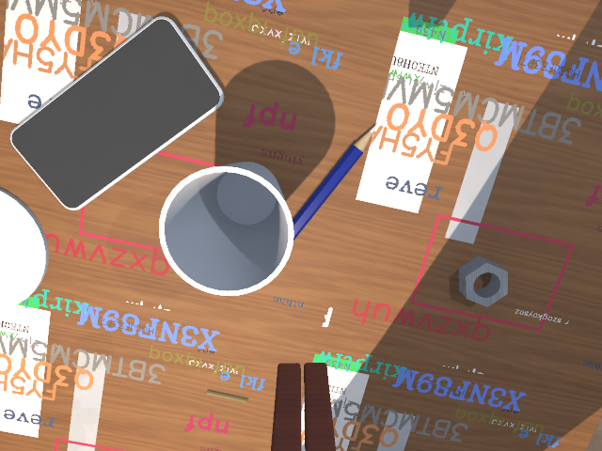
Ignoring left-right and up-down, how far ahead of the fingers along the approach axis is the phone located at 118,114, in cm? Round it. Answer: About 22 cm.
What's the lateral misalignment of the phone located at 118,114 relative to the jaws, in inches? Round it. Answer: 5 in to the left, approximately.
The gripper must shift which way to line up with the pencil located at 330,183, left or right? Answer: Right!
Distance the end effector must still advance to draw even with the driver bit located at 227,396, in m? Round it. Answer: 0.23 m from the fingertips.
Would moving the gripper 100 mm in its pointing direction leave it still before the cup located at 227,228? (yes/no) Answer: Yes
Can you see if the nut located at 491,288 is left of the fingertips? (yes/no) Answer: No
